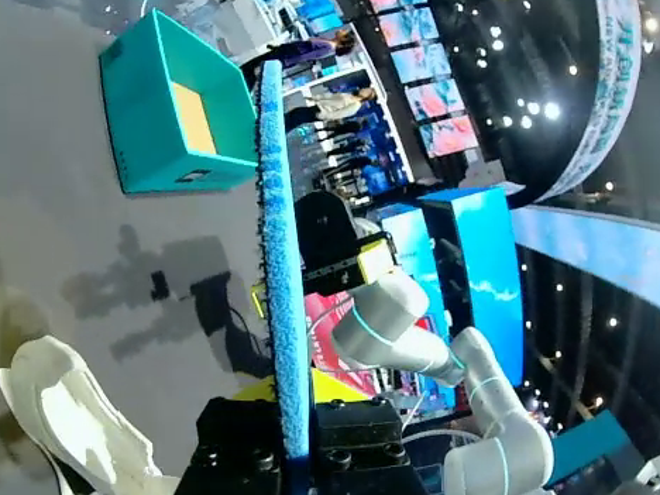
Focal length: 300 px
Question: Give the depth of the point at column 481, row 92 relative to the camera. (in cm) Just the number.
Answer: 524.9

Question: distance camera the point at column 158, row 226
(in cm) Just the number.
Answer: 44.6

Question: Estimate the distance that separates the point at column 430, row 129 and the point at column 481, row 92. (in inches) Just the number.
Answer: 59.7

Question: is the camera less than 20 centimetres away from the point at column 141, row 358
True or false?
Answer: False

